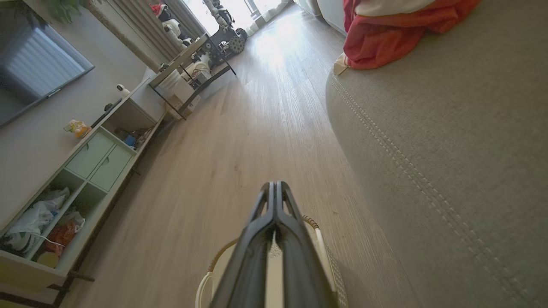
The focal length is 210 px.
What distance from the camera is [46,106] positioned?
5.548 ft

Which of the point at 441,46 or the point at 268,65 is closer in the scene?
the point at 441,46

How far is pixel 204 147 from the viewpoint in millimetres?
1509

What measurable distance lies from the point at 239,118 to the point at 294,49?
30.70 inches

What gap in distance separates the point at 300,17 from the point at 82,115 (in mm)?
2394

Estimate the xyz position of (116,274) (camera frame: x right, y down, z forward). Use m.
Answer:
(-0.816, 0.631, 1.090)

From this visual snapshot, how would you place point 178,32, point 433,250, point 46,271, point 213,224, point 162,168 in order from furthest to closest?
1. point 178,32
2. point 162,168
3. point 46,271
4. point 213,224
5. point 433,250

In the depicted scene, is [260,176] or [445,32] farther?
[260,176]

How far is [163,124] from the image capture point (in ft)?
8.919

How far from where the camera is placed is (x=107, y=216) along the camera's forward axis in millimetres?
1748

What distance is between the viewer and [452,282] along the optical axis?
165 millimetres

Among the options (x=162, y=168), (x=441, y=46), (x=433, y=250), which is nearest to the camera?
(x=433, y=250)

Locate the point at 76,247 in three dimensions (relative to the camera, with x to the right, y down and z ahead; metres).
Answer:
(-1.162, 0.552, 1.222)

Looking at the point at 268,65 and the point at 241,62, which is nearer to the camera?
the point at 268,65

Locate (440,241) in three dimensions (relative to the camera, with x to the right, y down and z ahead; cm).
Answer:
(14.0, 7.4, 17.5)

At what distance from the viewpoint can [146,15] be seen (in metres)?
3.068

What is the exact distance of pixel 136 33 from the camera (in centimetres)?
313.3

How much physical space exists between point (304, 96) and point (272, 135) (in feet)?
0.949

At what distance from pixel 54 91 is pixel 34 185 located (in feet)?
2.811

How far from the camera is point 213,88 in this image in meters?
2.527

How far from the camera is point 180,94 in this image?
7.515 feet

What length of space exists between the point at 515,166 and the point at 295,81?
127.6 centimetres

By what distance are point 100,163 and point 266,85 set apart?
4.354 ft
